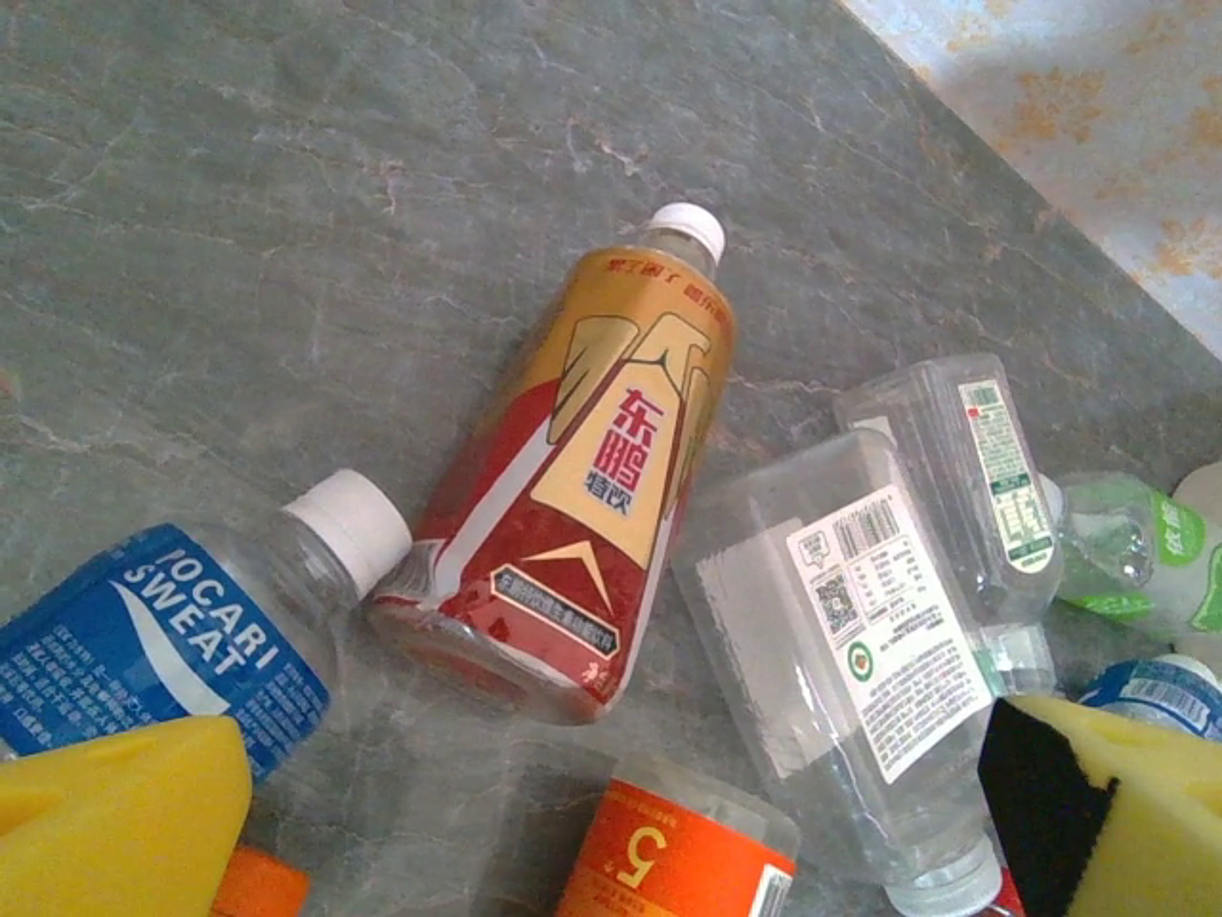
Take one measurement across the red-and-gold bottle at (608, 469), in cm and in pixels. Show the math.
True size ≈ 6.6 cm
Edges: (495, 397), (680, 516)
Size in pixels = √((680 − 495)² + (516 − 397)²) = 220 px
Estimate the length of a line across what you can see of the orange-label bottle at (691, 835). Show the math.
True size ≈ 5.9 cm
Edges: (587, 835), (799, 835)
Size in pixels = 799 − 587 = 212 px
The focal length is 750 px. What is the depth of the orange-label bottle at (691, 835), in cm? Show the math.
Depth = focal length × true size / size in pixels = 750 × 5.9 / 212 = 20.9 cm
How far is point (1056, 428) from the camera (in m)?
0.424
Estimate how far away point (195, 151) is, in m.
0.244
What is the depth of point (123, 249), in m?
0.225
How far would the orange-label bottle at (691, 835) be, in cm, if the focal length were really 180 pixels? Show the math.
Depth = focal length × true size / size in pixels = 180 × 5.9 / 212 = 5.0 cm
